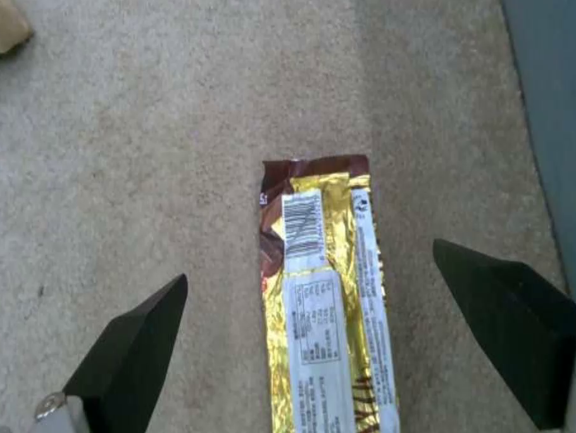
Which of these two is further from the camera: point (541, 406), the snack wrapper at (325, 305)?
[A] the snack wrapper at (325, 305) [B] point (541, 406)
[A]
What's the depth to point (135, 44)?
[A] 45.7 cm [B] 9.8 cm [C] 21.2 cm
[C]
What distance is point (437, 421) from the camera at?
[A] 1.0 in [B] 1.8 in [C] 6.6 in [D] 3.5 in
[C]
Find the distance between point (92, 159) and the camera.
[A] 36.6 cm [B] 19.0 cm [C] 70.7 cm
[B]
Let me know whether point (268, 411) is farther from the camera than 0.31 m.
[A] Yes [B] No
[B]
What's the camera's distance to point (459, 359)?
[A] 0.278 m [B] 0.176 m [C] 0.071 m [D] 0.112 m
[B]
